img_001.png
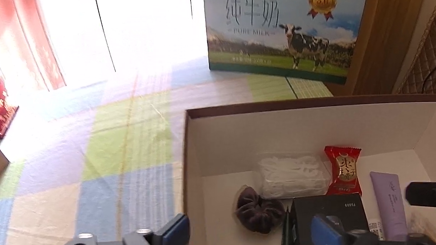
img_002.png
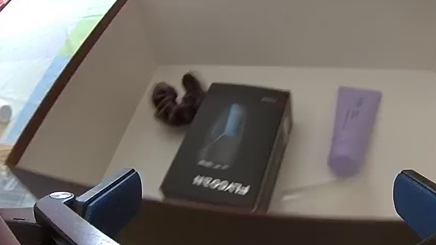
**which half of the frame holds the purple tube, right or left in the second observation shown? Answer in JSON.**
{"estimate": "right"}

